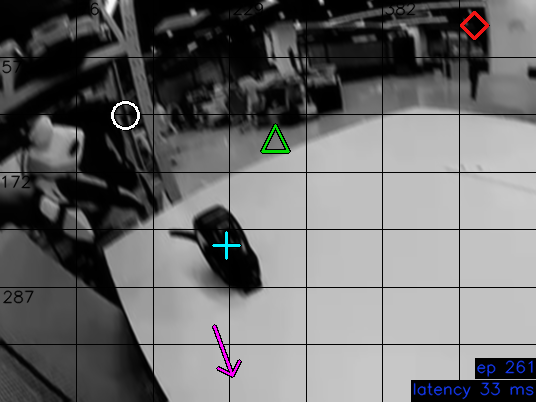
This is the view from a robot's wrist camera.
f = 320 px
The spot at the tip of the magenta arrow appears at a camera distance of 0.9 feet.
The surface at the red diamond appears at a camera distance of 15.6 feet.
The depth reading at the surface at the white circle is 4.8 feet.
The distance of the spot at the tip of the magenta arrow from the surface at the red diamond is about 23.1 feet.
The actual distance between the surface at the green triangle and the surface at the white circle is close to 9.9 feet.
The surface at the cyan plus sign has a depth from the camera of 1.2 feet.
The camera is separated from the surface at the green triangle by 14.2 feet.
